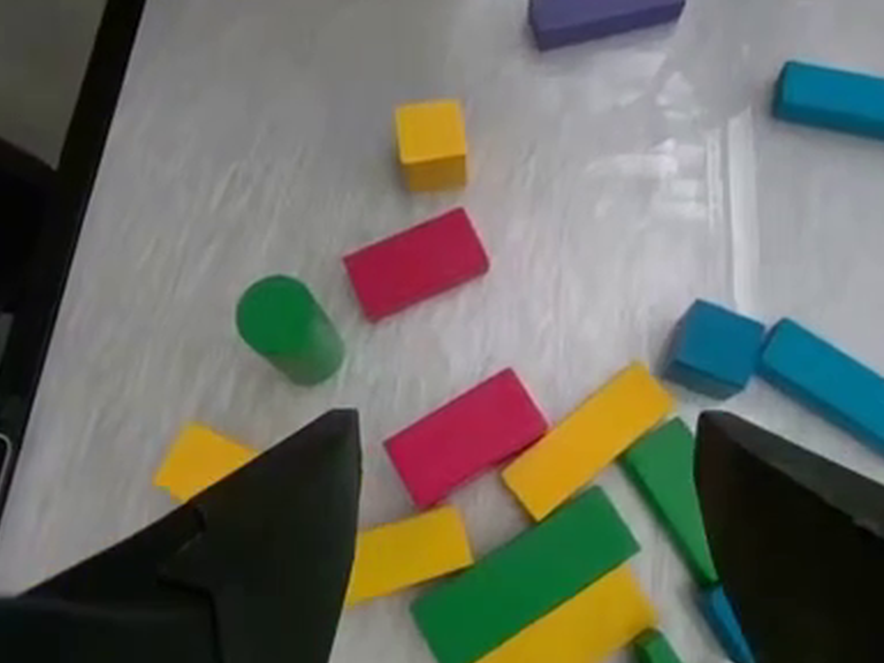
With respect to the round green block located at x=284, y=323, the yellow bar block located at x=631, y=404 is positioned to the right in the frame.
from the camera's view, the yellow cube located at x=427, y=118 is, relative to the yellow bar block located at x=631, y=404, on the left.
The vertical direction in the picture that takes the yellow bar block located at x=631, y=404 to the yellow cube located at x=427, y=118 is up.
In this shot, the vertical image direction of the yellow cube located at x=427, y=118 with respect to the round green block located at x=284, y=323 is up.
